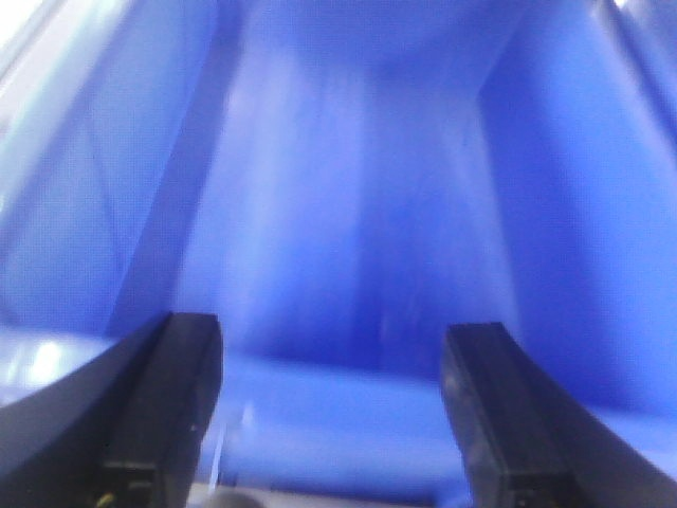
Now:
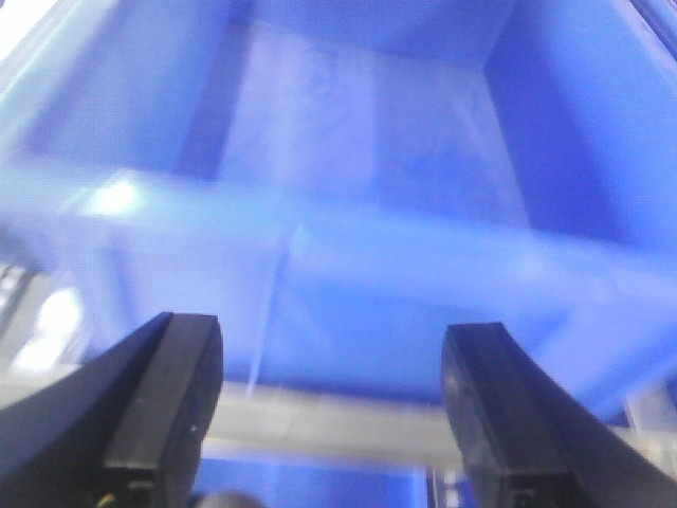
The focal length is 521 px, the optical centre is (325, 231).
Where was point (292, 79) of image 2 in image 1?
[279, 110]
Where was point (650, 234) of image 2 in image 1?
[626, 330]
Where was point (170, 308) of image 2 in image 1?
hidden
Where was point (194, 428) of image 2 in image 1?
on the gripper
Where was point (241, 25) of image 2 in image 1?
[228, 47]
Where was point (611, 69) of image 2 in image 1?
[602, 141]
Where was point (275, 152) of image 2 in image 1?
[257, 197]
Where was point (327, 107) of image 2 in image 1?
[313, 143]
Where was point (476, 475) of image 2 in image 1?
on the gripper
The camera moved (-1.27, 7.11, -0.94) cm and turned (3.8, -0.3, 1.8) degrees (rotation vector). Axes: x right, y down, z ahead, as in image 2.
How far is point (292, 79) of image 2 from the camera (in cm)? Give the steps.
Same point in image 1: (279, 110)
Lens distortion: small
Without the rotation = (279, 110) rotated by (-3.8, 0.3, -1.8) degrees = (279, 147)
Disparity in y = 147 - 79 = 68 px
Pixels from centre = 147 - 231 = -84 px
Depth = (focal length × move down - pixels from centre × move ahead) / disparity = (521 × 7.11 - (-84) × (-0.94)) / 68 = (3704.31 - 78.96) / 68 = 3625.35 / 68 = 53.3 cm
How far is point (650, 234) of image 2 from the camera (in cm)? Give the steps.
Same point in image 1: (626, 330)
Lens distortion: small
Without the rotation = (626, 330) rotated by (-3.8, 0.3, -1.8) degrees = (638, 357)
Disparity in y = 357 - 234 = 123 px
Pixels from centre = 357 - 231 = 126 px
Depth = (focal length × move down - pixels from centre × move ahead) / disparity = (521 × 7.11 - 126 × (-0.94)) / 123 = (3704.31 - (-118.44)) / 123 = 3822.75 / 123 = 31.1 cm
